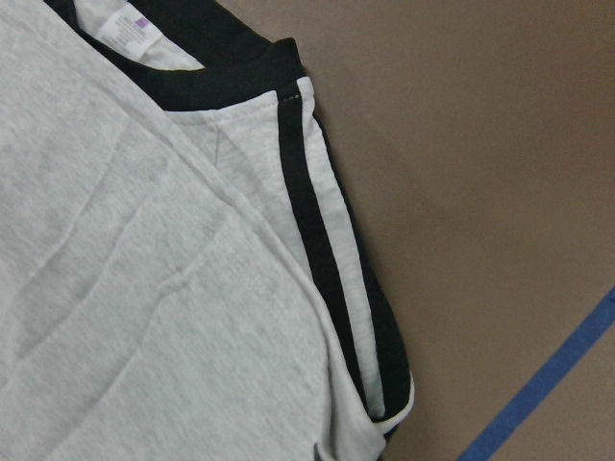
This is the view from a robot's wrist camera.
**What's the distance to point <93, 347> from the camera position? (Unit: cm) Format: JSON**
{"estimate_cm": 21.4}

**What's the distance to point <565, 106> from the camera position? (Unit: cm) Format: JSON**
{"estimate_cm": 20.1}

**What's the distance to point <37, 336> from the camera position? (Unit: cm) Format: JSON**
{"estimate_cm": 21.9}

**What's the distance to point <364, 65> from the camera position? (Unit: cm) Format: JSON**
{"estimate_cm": 21.1}

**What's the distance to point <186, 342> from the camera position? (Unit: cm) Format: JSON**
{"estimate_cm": 21.0}

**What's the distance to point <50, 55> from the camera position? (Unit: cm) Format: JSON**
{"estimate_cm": 23.0}

